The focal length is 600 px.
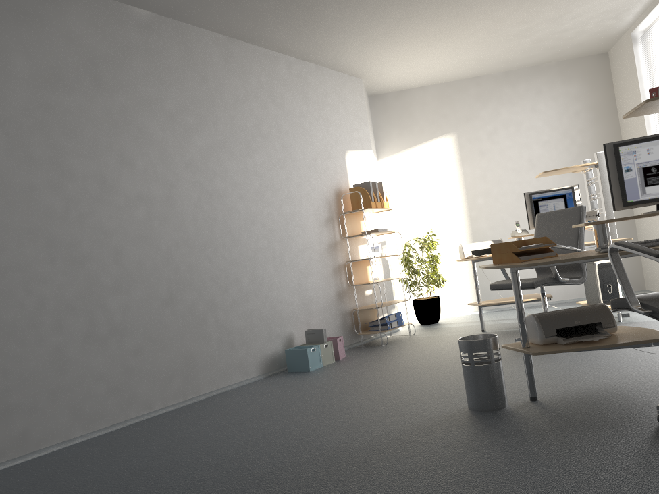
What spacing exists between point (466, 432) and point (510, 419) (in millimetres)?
264

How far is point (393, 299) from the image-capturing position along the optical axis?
6969mm

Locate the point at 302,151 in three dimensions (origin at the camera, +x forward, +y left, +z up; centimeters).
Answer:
(594, 27, 95)

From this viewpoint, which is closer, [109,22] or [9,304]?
[9,304]

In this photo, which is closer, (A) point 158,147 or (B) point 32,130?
(B) point 32,130

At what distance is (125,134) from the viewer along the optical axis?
4281mm

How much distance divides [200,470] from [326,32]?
4108 mm

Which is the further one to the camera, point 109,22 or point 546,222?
point 546,222

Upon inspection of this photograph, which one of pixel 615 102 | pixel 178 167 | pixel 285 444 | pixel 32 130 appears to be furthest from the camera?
pixel 615 102

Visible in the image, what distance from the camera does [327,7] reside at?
4.99m

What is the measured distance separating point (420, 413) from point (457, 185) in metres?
4.88

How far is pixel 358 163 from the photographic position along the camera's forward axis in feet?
22.2

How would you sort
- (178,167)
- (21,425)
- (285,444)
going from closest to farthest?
(285,444), (21,425), (178,167)

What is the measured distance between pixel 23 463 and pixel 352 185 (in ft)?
13.9

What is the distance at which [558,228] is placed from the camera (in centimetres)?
478

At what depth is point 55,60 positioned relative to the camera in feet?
12.9

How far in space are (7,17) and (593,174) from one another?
645 cm

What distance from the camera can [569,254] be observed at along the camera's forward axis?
3.34m

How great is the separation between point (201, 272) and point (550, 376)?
2633mm

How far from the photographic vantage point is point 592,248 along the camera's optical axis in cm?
739

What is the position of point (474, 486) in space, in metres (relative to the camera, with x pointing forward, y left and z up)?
(2.14, -0.52, -0.86)

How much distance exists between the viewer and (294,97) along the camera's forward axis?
19.5ft

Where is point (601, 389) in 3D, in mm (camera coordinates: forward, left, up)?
(3194, -1454, -758)
